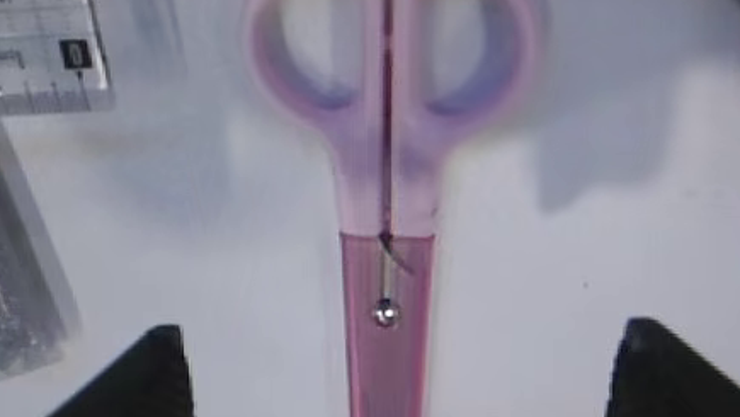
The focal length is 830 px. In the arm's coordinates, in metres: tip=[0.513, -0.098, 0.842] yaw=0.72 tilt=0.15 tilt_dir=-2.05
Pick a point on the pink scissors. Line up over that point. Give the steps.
Pink scissors: pixel (388, 222)
Spot straight below the gripper: (422, 202)
Gap right in the picture ≈ -0.007 m
Gap up in the picture ≈ -0.005 m
Picture right, in the arm's axes = (cos(yaw), sin(yaw)) = (cos(0.72), sin(0.72)) = (0.752, 0.659)
Picture up, in the arm's axes = (-sin(yaw), cos(yaw)) = (-0.659, 0.752)
Move = gap right × picture right + gap up × picture up = -0.007 × (0.752, 0.659) + (-0.005) × (-0.659, 0.752) = (-0.002, -0.008) m
Target = tip + move = (0.513, -0.098) + (-0.002, -0.008) = (0.511, -0.106) m
Distance to move = √((-0.002)² + (-0.008)²) = 0.008 m
Lined up already (within 0.02 m)? 0.008 < 0.02, so yes
